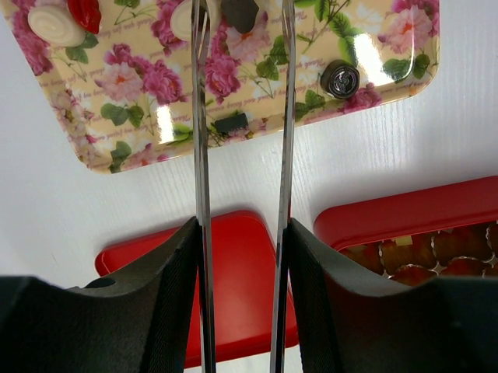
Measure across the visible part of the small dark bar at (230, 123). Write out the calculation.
True size ~ 2.6 cm
Edge pixels: (216, 130), (246, 117)
Size in the image = sqrt((246 - 216)**2 + (130 - 117)**2) = 33 px
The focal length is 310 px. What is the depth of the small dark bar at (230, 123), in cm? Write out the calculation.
Depth = focal length * true size / size in the image = 310 * 2.6 / 33 = 24.4 cm
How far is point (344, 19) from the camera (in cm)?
22.0
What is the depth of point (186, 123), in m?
0.257
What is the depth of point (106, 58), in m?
0.237
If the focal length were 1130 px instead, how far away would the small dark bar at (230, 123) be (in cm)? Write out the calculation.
Depth = focal length * true size / size in the image = 1130 * 2.6 / 33 = 89.0 cm
